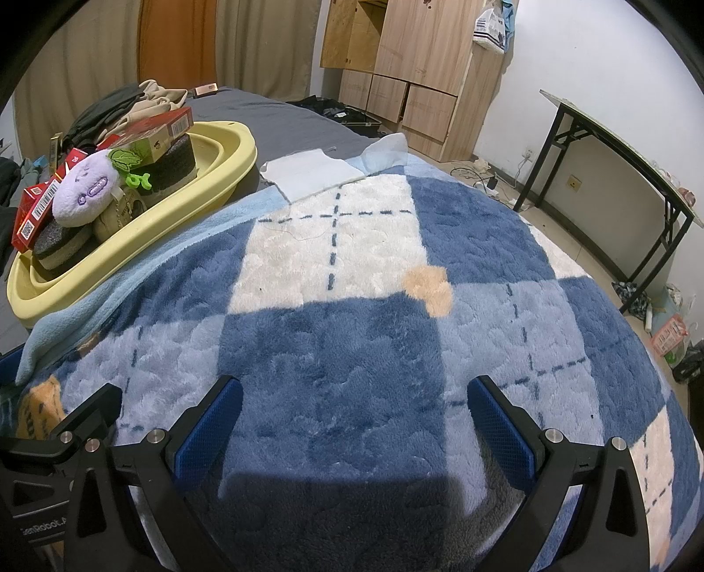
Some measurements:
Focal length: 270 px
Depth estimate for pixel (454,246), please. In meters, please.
0.169 meters.
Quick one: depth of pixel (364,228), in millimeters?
172 millimeters.
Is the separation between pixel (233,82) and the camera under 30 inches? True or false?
False.
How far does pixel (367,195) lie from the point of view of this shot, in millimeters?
196 millimeters.
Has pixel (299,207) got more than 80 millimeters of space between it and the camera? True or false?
True.
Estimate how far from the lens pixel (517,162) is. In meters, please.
1.479 meters.
